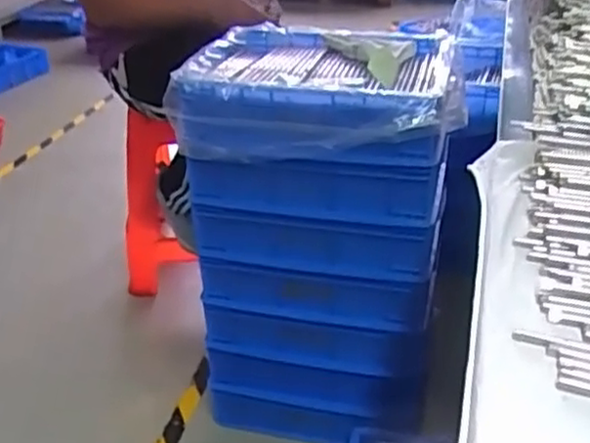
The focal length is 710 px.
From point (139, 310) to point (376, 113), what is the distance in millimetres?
1048

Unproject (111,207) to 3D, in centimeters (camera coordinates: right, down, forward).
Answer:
(-51.9, -3.9, 199.9)

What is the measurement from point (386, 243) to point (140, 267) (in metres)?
0.898

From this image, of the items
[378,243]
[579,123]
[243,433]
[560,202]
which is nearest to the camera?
[560,202]

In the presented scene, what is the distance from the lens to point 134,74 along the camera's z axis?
151.1cm

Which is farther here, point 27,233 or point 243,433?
point 27,233

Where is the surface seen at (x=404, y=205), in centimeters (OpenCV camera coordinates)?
(16.5, -2.4, 105.9)

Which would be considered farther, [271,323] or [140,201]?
[140,201]

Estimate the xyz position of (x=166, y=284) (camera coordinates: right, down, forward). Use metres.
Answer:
(-0.318, 0.155, 1.754)

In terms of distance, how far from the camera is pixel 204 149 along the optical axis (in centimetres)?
110.7

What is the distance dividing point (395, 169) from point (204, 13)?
2.097 ft

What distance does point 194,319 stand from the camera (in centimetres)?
169.9

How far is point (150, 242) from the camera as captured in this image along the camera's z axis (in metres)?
1.783

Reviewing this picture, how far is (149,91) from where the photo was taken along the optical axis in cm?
150.6

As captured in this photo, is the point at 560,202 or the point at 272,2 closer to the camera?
the point at 560,202

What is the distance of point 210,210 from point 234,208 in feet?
0.177

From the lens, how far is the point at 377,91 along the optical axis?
1.023 metres

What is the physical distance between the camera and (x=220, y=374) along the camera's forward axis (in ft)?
4.446

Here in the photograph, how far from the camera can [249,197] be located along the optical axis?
1.129 metres

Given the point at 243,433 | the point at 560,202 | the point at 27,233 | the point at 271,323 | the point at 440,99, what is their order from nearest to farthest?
1. the point at 560,202
2. the point at 440,99
3. the point at 271,323
4. the point at 243,433
5. the point at 27,233

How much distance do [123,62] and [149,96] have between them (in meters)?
0.095

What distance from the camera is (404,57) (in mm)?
1152

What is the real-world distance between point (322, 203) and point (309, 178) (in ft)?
0.152
